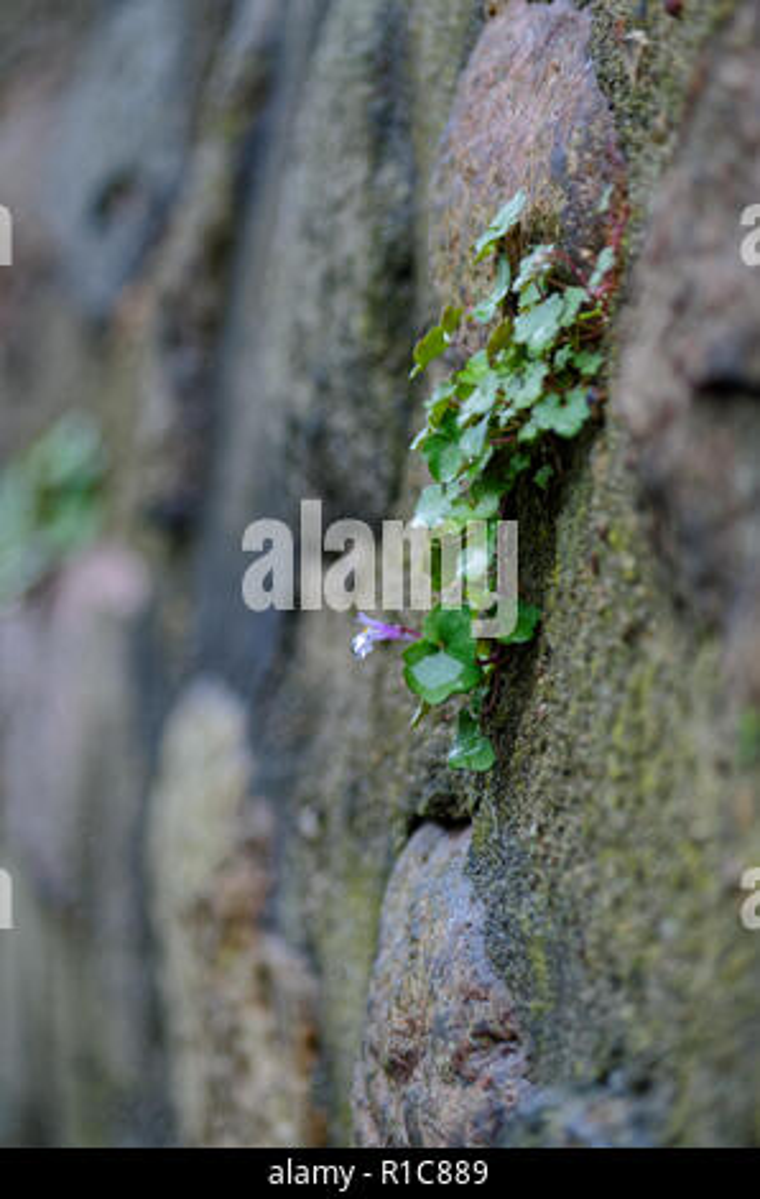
what depth is the reddish brown stone at (437,1011) at
[cm] Reply in plain English.

Somewhere near 66.3 cm.

From the green leaf at (437,672), how far is pixel (549,983) in cm? Reply in plain English.

Somewhere around 11.1 cm.

In this image, which is closer: the green foliage clump at (501,442) or pixel (707,769)? Reply in plain English.

Pixel (707,769).

Range to the green leaf at (437,672) in cm? Reply in plain English.

Roughly 65.3 cm from the viewpoint.

Range to pixel (672,320) in cm? Reply in plain English.

Maybe 54.0 cm.

Does pixel (549,983) lie beyond 100 cm of the camera? Reply YES or NO.

NO.

How far is it from pixel (672,320) over to the reddish brown stone at (437,1011) in cm? Reply in plain English.

About 25.9 cm apart.

